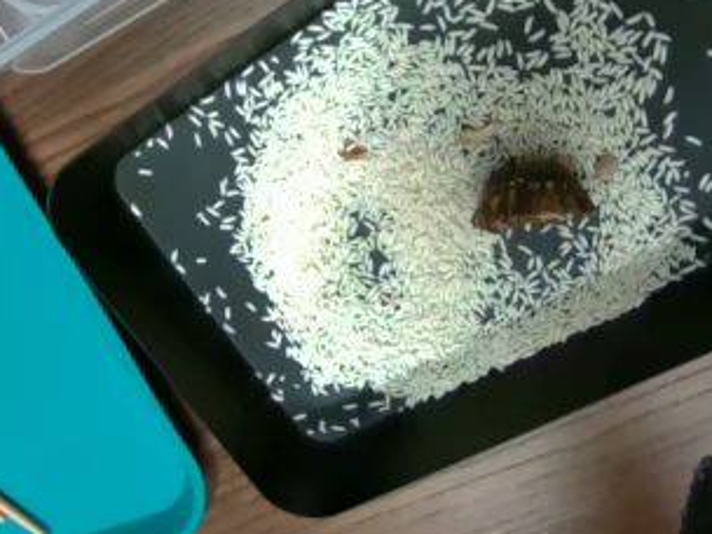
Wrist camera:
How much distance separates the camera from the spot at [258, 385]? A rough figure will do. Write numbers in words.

three hundred fifty-eight millimetres

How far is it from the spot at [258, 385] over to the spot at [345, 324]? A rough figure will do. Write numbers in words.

fifty-four millimetres

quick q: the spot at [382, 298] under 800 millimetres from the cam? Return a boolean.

true

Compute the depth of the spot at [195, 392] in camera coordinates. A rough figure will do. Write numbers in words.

three hundred thirty-two millimetres

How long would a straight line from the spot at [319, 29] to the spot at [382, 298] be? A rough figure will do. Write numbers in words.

one hundred sixteen millimetres

